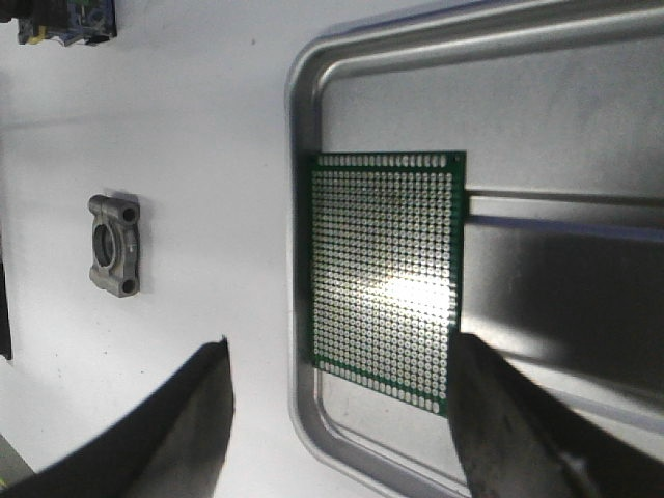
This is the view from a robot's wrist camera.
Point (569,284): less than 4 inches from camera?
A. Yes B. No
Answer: B
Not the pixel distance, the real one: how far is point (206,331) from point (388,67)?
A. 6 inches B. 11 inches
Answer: A
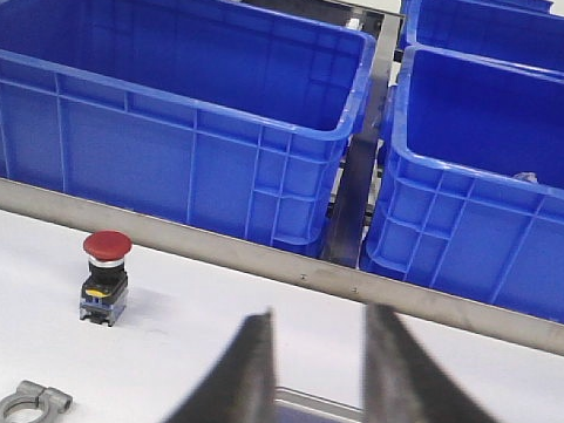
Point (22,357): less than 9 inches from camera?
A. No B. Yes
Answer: A
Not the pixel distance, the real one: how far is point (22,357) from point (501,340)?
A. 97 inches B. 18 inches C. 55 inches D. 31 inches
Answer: B
